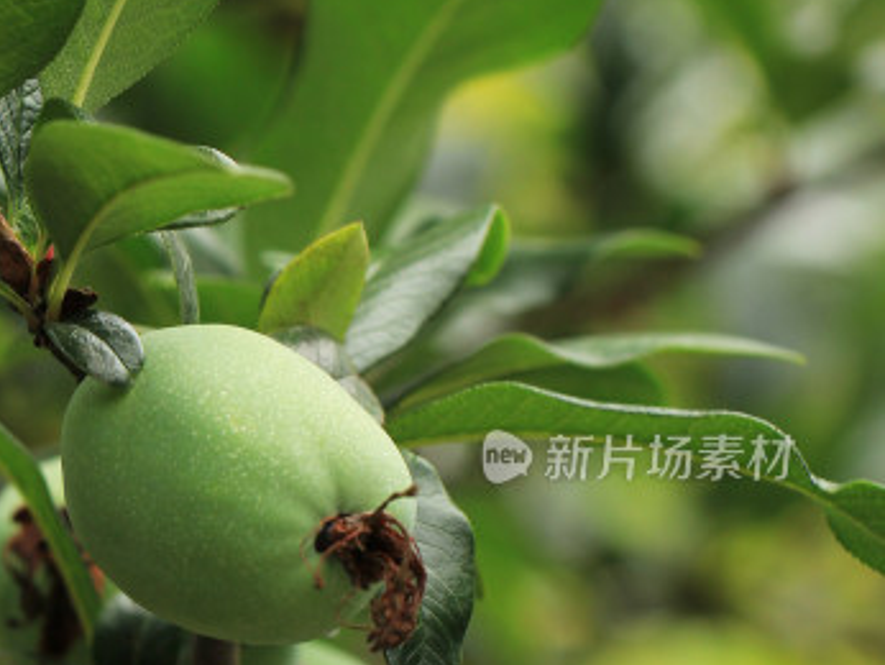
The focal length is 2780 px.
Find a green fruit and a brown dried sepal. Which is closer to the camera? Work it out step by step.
Green fruit: pixel (241, 492), depth ≈ 30.8 cm
Brown dried sepal: pixel (42, 589), depth ≈ 36.8 cm
Compare the depths: 30.8 < 36.8
Closer to the camera: green fruit
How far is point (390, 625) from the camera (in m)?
0.318
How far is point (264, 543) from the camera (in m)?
0.309
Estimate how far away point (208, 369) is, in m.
0.314
